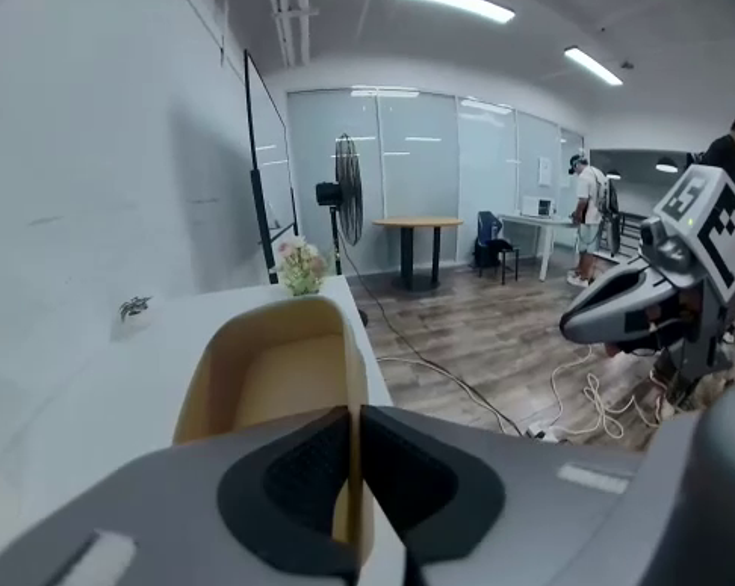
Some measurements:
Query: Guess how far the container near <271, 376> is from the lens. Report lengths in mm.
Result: ~154 millimetres
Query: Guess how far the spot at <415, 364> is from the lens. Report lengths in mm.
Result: ~1397 millimetres
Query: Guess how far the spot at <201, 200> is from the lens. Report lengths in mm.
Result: ~858 millimetres
